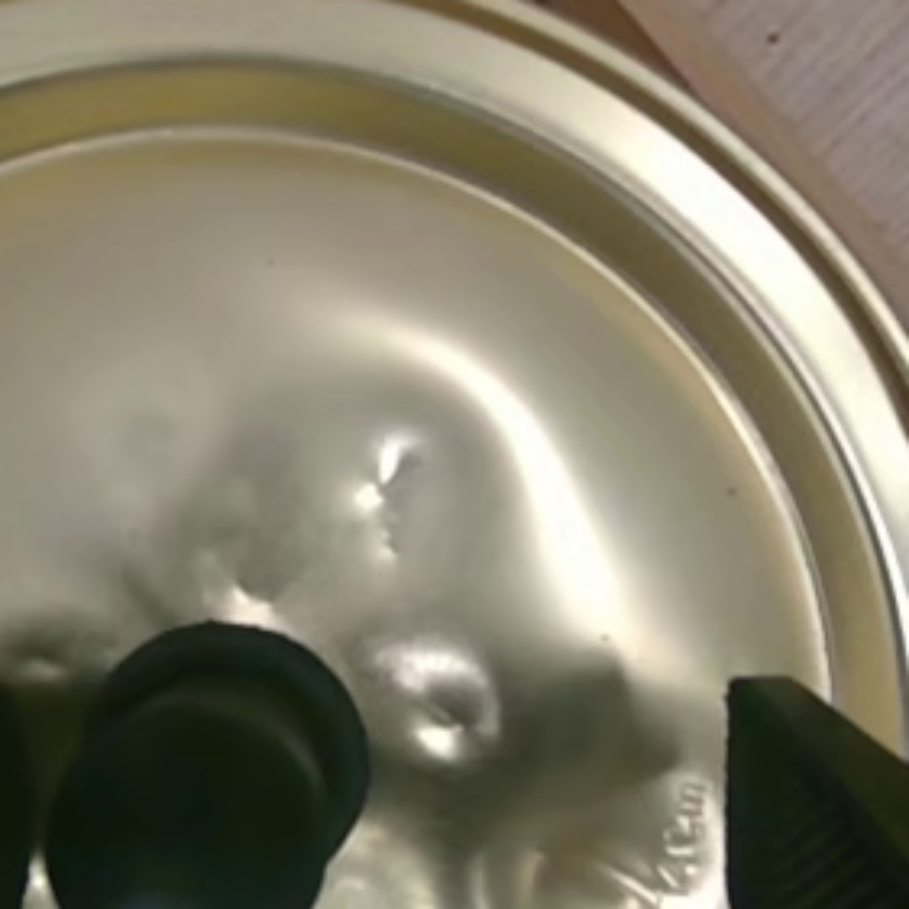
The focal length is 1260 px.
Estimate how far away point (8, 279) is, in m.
0.130
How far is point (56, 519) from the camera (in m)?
0.126
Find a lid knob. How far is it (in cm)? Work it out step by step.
Pixel: (208, 800)
Endpoints: (76, 746), (330, 859)
Size in pixels = √((330 − 76)² + (859 − 746)²) = 278 px
Real size ≈ 2.3 cm
Distance from the camera = focal length × real size / size in pixels = 1260 × 2.3 / 278 = 10.4 cm
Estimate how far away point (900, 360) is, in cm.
13.8
